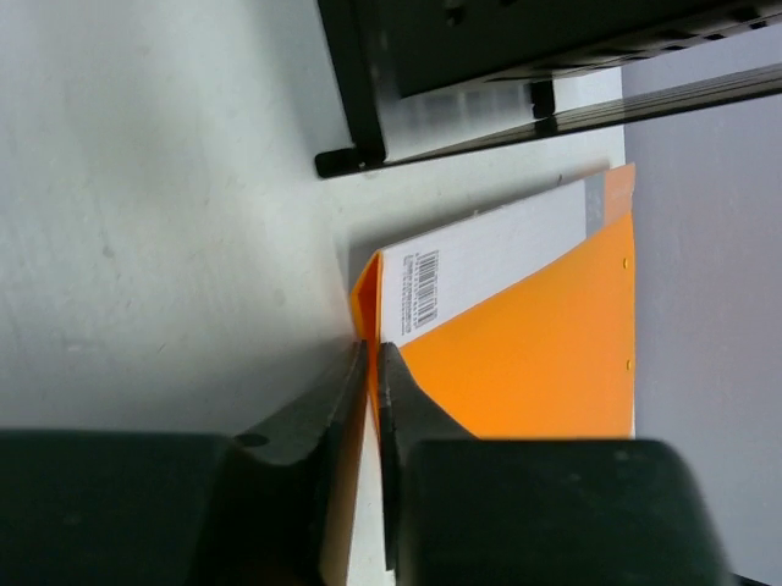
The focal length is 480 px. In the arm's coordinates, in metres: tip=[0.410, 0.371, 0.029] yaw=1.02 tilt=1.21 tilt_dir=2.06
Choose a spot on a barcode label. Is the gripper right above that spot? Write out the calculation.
Barcode label: at (419, 280)
Spot straight below the gripper: (361, 352)
Gap right in the image ≈ 0.020 m
Gap up in the image ≈ 0.024 m
Image right, in the arm's axes = (cos(yaw), sin(yaw)) = (cos(1.02), sin(1.02)) = (0.523, 0.852)
Image up, in the arm's axes = (-sin(yaw), cos(yaw)) = (-0.852, 0.523)
Move = gap right × image right + gap up × image up = 0.020 × (0.523, 0.852) + 0.024 × (-0.852, 0.523) = (-0.010, 0.030) m
New position = tip + move = (0.410, 0.371) + (-0.010, 0.030) = (0.400, 0.401) m
Length of the move = √((-0.010)² + 0.030²) = 0.032 m
Lined up (within 0.02 m)? 0.032 ≥ 0.02, so no
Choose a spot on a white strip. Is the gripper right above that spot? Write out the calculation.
White strip: at (490, 250)
Spot straight below the gripper: (361, 352)
Gap right in the image ≈ 0.069 m
Gap up in the image ≈ 0.040 m
Image right, in the arm's axes = (cos(yaw), sin(yaw)) = (cos(1.02), sin(1.02)) = (0.523, 0.852)
Image up, in the arm's axes = (-sin(yaw), cos(yaw)) = (-0.852, 0.523)
Move = gap right × image right + gap up × image up = 0.069 × (0.523, 0.852) + 0.040 × (-0.852, 0.523) = (0.002, 0.080) m
New position = tip + move = (0.410, 0.371) + (0.002, 0.080) = (0.412, 0.451) m
Length of the move = √(0.002² + 0.080²) = 0.080 m
Lined up (within 0.02 m)? 0.080 ≥ 0.02, so no
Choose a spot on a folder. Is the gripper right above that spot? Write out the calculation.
Folder: at (506, 305)
Spot straight below the gripper: (361, 352)
Gap right in the image ≈ 0.094 m
Gap up in the image ≈ 0.018 m
Image right, in the arm's axes = (cos(yaw), sin(yaw)) = (cos(1.02), sin(1.02)) = (0.523, 0.852)
Image up, in the arm's axes = (-sin(yaw), cos(yaw)) = (-0.852, 0.523)
Move = gap right × image right + gap up × image up = 0.094 × (0.523, 0.852) + 0.018 × (-0.852, 0.523) = (0.034, 0.090) m
New position = tip + move = (0.410, 0.371) + (0.034, 0.090) = (0.444, 0.461) m
Length of the move = √(0.034² + 0.090²) = 0.096 m
Lined up (within 0.02 m)? 0.096 ≥ 0.02, so no
